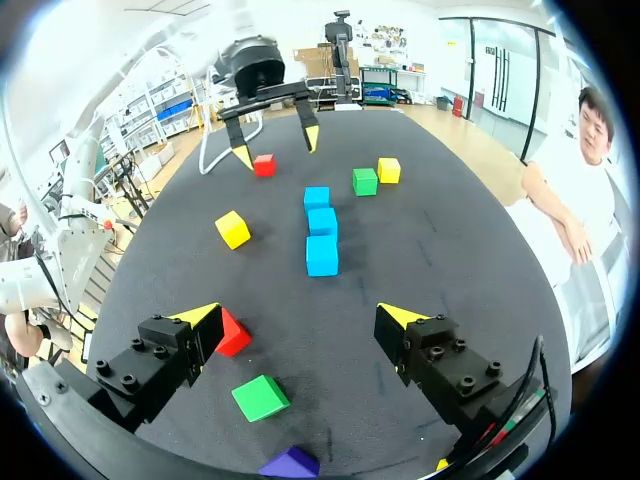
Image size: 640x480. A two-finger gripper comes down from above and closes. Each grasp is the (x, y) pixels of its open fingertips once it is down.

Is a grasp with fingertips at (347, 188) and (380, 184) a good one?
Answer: Yes

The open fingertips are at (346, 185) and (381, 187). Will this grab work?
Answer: Yes

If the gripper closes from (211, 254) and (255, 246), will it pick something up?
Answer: No

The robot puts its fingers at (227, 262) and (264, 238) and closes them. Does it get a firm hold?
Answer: No

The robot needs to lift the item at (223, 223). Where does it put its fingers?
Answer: [[217, 245], [251, 224]]

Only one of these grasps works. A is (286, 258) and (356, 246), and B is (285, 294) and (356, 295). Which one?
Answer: A

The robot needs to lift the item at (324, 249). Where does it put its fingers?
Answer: [[299, 262], [346, 259]]

